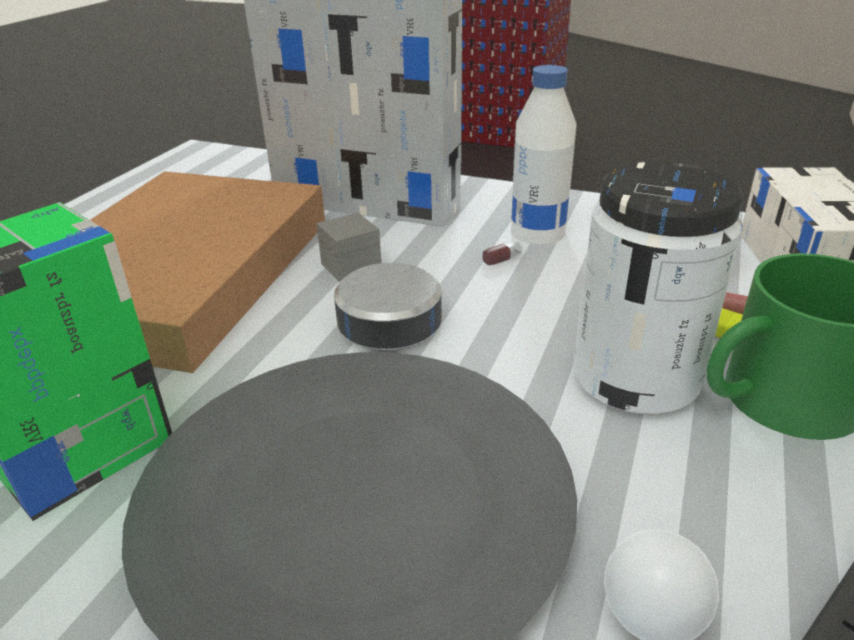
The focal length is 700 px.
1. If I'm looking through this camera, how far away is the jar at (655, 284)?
Around 16.1 inches.
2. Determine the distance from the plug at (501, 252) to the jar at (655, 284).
About 9.6 inches, straight-line.
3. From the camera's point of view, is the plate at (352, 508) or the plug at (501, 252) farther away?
The more distant is the plug.
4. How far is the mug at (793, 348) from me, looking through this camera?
About 16.6 inches.
